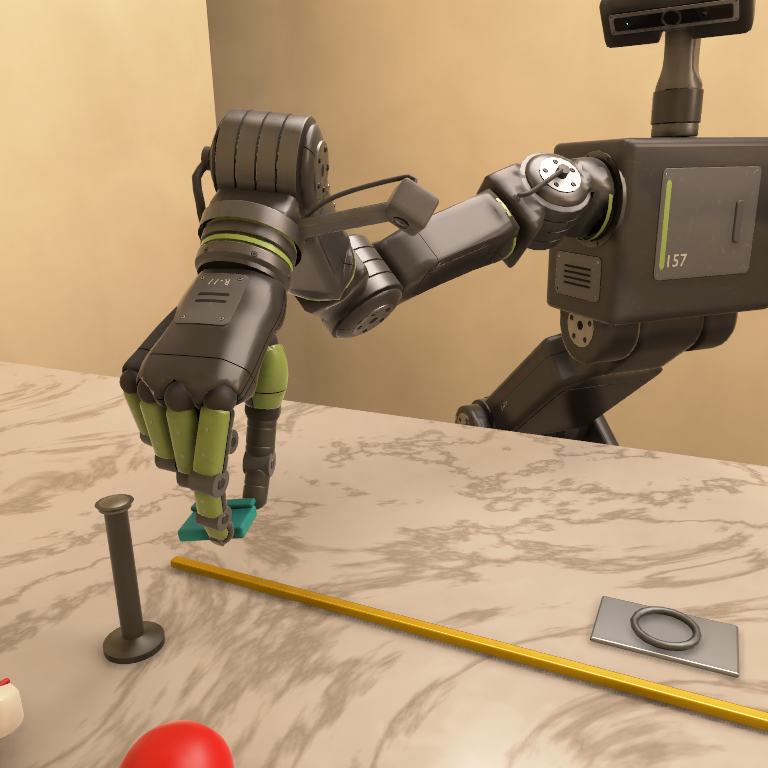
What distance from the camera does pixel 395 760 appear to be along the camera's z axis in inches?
16.45

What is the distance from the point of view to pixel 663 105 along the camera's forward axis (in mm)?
943

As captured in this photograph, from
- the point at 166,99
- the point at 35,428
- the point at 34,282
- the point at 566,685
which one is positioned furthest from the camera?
the point at 166,99

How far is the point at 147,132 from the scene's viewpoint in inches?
69.50

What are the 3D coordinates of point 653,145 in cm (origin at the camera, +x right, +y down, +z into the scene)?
(33.7, -29.8, 87.5)

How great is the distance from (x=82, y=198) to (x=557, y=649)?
150.3 centimetres

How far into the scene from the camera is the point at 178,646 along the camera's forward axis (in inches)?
20.60

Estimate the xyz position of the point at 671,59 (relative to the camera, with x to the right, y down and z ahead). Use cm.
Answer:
(38.0, -42.9, 92.5)

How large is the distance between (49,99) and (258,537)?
127.1 centimetres

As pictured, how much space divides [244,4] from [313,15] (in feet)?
0.933

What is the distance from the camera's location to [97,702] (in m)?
0.469

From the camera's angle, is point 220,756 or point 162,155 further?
point 162,155

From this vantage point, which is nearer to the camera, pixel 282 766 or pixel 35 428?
pixel 282 766

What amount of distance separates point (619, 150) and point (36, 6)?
127.0cm

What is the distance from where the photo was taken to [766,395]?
6.823ft

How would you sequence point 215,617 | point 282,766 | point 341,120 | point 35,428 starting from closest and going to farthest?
point 282,766 → point 215,617 → point 35,428 → point 341,120

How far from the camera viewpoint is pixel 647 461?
0.837 meters

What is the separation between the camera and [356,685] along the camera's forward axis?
48.0cm

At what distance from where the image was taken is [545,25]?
6.776 feet

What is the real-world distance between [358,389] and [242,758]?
2272 mm

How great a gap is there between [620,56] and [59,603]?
204.5 centimetres

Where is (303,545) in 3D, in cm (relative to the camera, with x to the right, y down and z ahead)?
(-7.6, 15.3, 66.2)

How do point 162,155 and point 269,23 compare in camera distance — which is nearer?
point 162,155
